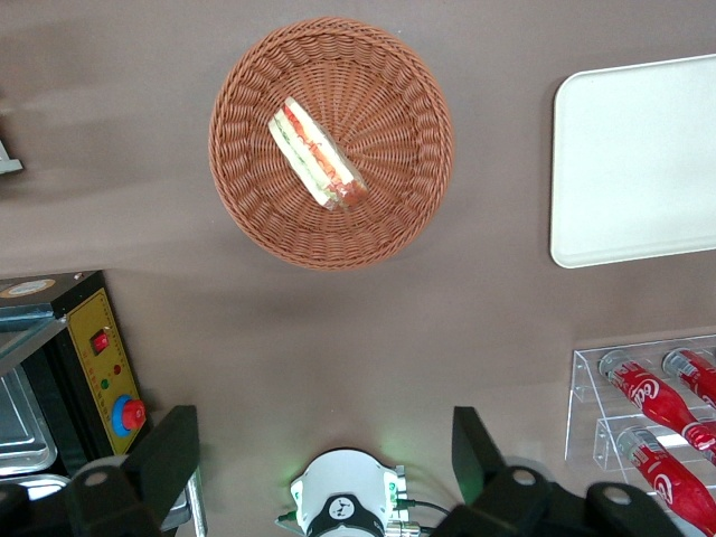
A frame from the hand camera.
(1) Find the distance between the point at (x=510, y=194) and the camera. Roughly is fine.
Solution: 60cm
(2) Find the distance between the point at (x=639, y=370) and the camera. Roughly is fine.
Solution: 66cm
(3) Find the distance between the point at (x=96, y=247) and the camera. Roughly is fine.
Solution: 60cm
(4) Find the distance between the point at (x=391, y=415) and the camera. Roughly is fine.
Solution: 72cm
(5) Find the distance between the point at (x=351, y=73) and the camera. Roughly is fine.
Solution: 53cm
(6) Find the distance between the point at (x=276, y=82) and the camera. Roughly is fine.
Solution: 53cm
